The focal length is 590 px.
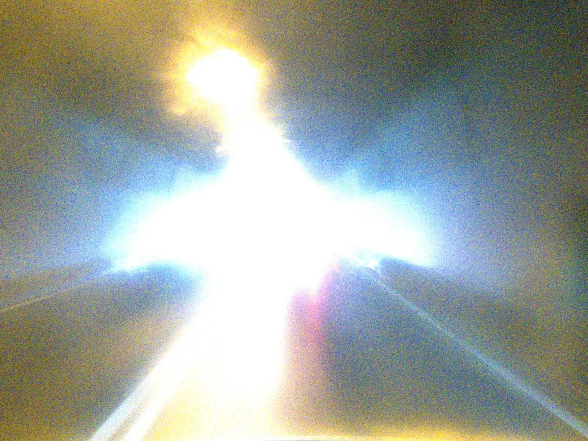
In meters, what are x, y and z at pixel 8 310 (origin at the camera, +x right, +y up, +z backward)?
(-4.67, -1.41, -9.81)

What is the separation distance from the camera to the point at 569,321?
26.4ft

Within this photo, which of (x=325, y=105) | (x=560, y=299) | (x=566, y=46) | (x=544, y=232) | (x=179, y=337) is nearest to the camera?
(x=179, y=337)

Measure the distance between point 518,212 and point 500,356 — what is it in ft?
15.2

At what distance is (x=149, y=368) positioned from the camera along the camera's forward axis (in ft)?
20.3

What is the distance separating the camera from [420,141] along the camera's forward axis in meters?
17.3

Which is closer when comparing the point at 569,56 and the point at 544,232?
the point at 569,56

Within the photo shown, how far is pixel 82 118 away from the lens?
17.1 meters

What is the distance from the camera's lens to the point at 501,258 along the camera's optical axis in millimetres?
10718

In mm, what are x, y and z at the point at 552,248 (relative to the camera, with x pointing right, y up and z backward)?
(3880, -401, -8844)

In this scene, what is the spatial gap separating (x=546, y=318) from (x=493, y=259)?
3264 millimetres

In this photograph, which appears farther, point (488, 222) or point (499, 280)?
point (488, 222)

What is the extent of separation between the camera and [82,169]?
18600mm

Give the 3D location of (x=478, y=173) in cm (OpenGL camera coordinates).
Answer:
(396, 96, -1265)

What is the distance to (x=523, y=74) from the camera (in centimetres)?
948

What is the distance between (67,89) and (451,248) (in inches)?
414

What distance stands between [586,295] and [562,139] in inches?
87.1

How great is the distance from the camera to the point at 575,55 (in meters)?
7.93

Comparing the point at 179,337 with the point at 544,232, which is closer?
the point at 179,337

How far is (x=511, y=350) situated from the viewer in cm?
697

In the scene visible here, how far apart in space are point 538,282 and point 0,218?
1121 cm

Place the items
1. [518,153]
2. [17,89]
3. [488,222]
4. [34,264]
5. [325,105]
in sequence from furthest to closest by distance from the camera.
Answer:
[325,105] > [34,264] > [17,89] > [488,222] > [518,153]

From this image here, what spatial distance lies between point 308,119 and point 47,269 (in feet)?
33.6
